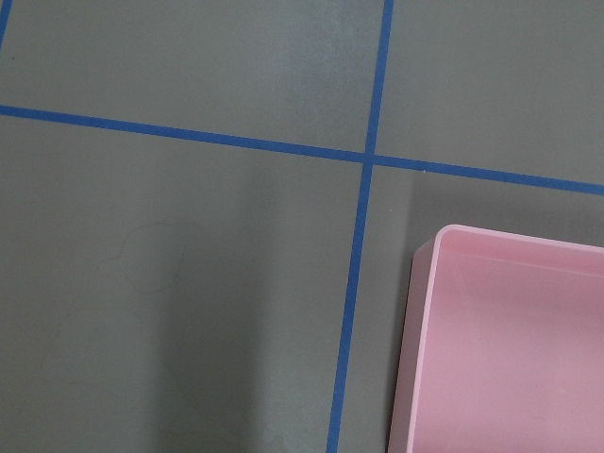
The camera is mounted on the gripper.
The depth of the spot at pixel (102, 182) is 0.438 m.
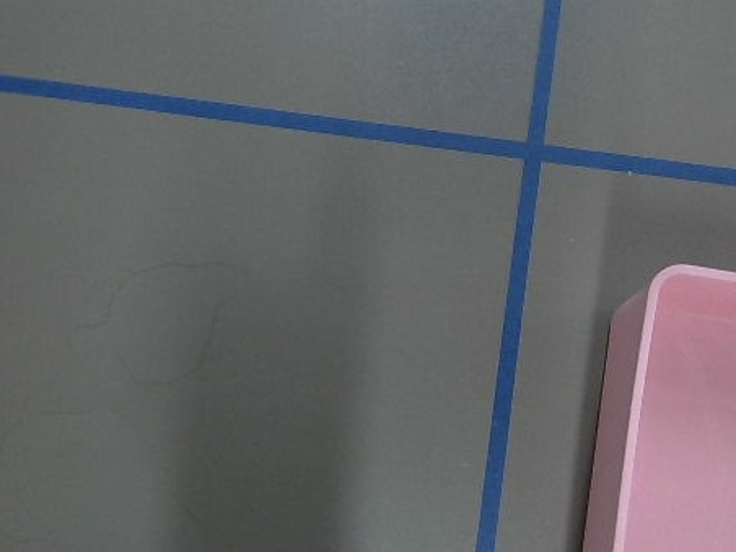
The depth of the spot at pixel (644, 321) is 0.320 m.
